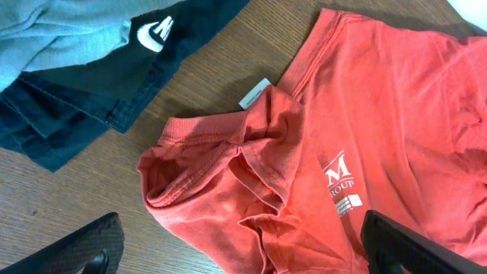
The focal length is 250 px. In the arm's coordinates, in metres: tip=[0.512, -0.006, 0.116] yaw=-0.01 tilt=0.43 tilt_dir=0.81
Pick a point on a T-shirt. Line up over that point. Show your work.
T-shirt: pixel (355, 140)
Going straight down, the gripper lands at: (203, 163)
Offset right in the image ≈ 0.159 m
Offset up in the image ≈ 0.009 m
Image right, in the arm's axes = (cos(yaw), sin(yaw)) = (cos(-0.01), sin(-0.01)) = (1.000, -0.010)
Image up, in the arm's axes = (-sin(yaw), cos(yaw)) = (0.010, 1.000)
Move = offset right · image right + offset up · image up = 0.159 · (1.000, -0.010) + 0.009 · (0.010, 1.000) = (0.159, 0.007) m
Goal = tip + move = (0.512, -0.006) + (0.159, 0.007) = (0.671, 0.001) m
Length of the move = √(0.159² + 0.007²) = 0.159 m
Lined up already (within 0.02 m)? 0.159 ≥ 0.02, so no
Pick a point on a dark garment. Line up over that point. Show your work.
Dark garment: pixel (56, 116)
Going straight down, the gripper lands at: (203, 163)
Offset right in the image ≈ -0.093 m
Offset up in the image ≈ 0.036 m
Image right, in the arm's axes = (cos(yaw), sin(yaw)) = (cos(-0.01), sin(-0.01)) = (1.000, -0.010)
Image up, in the arm's axes = (-sin(yaw), cos(yaw)) = (0.010, 1.000)
Move = offset right · image right + offset up · image up = -0.093 · (1.000, -0.010) + 0.036 · (0.010, 1.000) = (-0.093, 0.037) m
Goal = tip + move = (0.512, -0.006) + (-0.093, 0.037) = (0.419, 0.031) m
Length of the move = √((-0.093)² + 0.037²) = 0.100 m
Lined up already (within 0.02 m)? 0.100 ≥ 0.02, so no
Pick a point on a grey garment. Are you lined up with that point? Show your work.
Grey garment: pixel (59, 33)
Going straight down, the gripper lands at: (203, 163)
Offset right in the image ≈ -0.073 m
Offset up in the image ≈ 0.077 m
Image right, in the arm's axes = (cos(yaw), sin(yaw)) = (cos(-0.01), sin(-0.01)) = (1.000, -0.010)
Image up, in the arm's axes = (-sin(yaw), cos(yaw)) = (0.010, 1.000)
Move = offset right · image right + offset up · image up = -0.073 · (1.000, -0.010) + 0.077 · (0.010, 1.000) = (-0.072, 0.078) m
Goal = tip + move = (0.512, -0.006) + (-0.072, 0.078) = (0.440, 0.072) m
Length of the move = √((-0.072)² + 0.078²) = 0.106 m
Lined up (within 0.02 m)? 0.106 ≥ 0.02, so no
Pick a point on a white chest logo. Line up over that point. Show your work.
White chest logo: pixel (161, 30)
Going straight down, the gripper lands at: (203, 163)
Offset right in the image ≈ -0.027 m
Offset up in the image ≈ 0.090 m
Image right, in the arm's axes = (cos(yaw), sin(yaw)) = (cos(-0.01), sin(-0.01)) = (1.000, -0.010)
Image up, in the arm's axes = (-sin(yaw), cos(yaw)) = (0.010, 1.000)
Move = offset right · image right + offset up · image up = -0.027 · (1.000, -0.010) + 0.090 · (0.010, 1.000) = (-0.026, 0.090) m
Goal = tip + move = (0.512, -0.006) + (-0.026, 0.090) = (0.486, 0.084) m
Length of the move = √((-0.026)² + 0.090²) = 0.094 m
Lined up already (within 0.02 m)? 0.094 ≥ 0.02, so no
